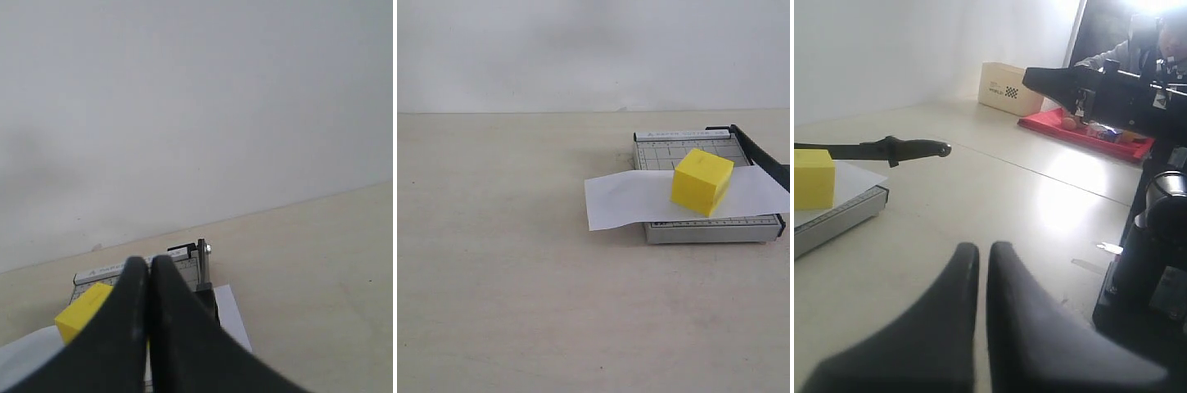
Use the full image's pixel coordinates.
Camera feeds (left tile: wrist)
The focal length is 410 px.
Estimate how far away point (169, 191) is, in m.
0.68
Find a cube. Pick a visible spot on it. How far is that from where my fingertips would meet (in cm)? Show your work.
Where the fingertips would meet: pixel (149, 284), depth: about 12.0 cm
Cube: pixel (81, 314), depth: about 39.6 cm
Ahead = object depth - fingertip depth = 39.6 - 12.0 = 27.6 cm
Right of the fingertips: about -6.7 cm
Down from the fingertips: about 10.1 cm
Total distance = sqrt(ahead^2 + right^2 + down^2) = sqrt(27.6^2 + (-6.7)^2 + 10.1^2) = 30.1 cm
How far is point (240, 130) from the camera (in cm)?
63.0
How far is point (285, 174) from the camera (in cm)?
65.3
